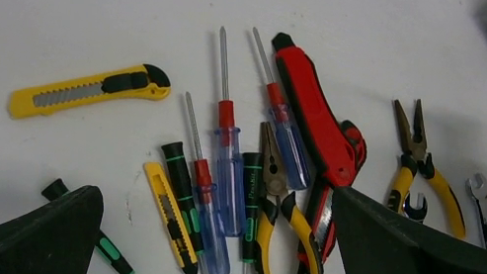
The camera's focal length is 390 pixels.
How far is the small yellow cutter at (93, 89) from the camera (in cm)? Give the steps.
Actual span ≈ 12.4 cm
Edge pixels: (10, 101), (168, 79)
Span in the image = √((168 - 10)² + (101 - 79)²) = 160 px
Distance from the camera = focal length · actual span / span in the image = 390 · 12.4 / 160 = 30.2 cm
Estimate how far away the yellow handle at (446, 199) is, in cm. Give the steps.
Actual span ≈ 7.6 cm
Edge pixels: (434, 173), (464, 236)
Span in the image = √((464 - 434)² + (236 - 173)²) = 70 px
Distance from the camera = focal length · actual span / span in the image = 390 · 7.6 / 70 = 42.3 cm
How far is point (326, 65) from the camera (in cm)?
38.9
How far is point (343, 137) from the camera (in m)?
0.351
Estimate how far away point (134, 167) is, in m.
0.322
